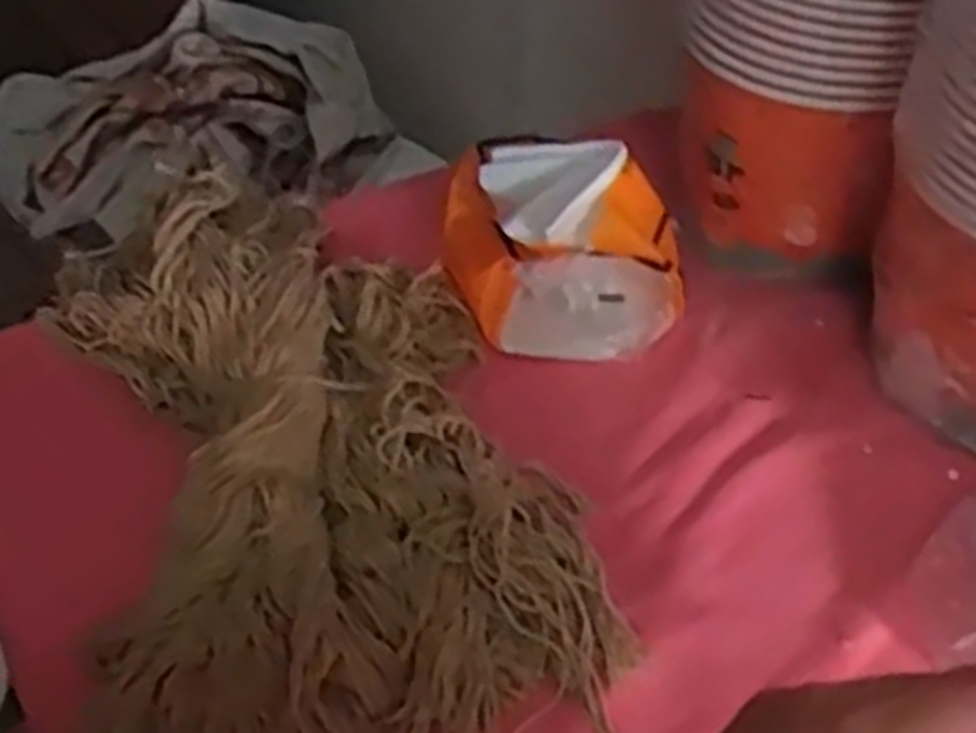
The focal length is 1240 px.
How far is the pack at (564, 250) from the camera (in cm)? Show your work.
Opposite edges: (443, 250), (679, 250)
Actual size ≈ 13.2 cm
Size in pixels = 679 - 443 = 236 px
Depth = focal length · actual size / size in pixels = 1240 · 13.2 / 236 = 69.4 cm
